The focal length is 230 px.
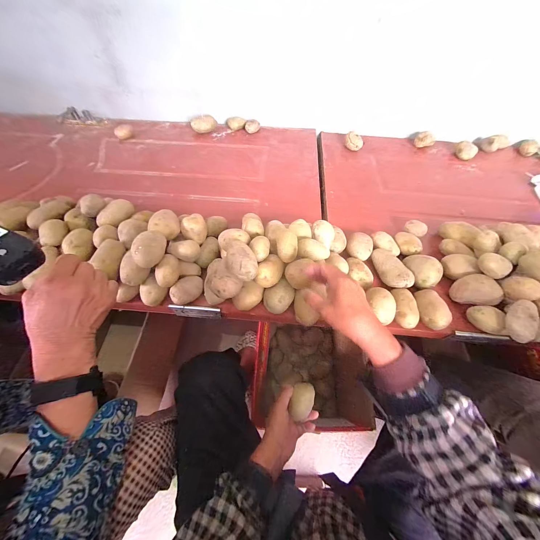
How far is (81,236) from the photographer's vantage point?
45.7 cm

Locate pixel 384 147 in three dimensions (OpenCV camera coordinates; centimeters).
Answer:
(41.2, -44.1, 82.1)

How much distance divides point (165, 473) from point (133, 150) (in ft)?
2.83

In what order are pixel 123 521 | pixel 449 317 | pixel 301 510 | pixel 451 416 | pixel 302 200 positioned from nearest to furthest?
pixel 451 416 < pixel 123 521 < pixel 301 510 < pixel 449 317 < pixel 302 200

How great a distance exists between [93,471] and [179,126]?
981 mm

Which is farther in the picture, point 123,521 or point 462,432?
point 123,521

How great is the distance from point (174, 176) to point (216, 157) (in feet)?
0.49

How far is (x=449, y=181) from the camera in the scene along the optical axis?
2.326ft

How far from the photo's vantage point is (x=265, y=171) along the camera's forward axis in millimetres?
711

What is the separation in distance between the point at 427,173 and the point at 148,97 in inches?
38.52

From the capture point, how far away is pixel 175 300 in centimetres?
44.0

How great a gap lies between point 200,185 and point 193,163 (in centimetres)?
11.9

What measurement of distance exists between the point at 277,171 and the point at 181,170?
305 mm

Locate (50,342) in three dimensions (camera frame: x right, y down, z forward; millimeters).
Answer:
(-263, 87, 274)

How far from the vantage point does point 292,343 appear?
0.81 m

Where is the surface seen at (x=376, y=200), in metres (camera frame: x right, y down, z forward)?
(0.312, -0.203, 0.669)

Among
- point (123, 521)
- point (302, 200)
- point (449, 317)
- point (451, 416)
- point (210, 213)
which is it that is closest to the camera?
point (451, 416)

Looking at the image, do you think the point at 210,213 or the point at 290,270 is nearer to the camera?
the point at 290,270

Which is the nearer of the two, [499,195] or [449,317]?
[449,317]

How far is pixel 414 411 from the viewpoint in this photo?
25.3cm

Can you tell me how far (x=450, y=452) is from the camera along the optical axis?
232mm

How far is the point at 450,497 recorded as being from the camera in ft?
0.73

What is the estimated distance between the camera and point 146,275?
0.45 metres
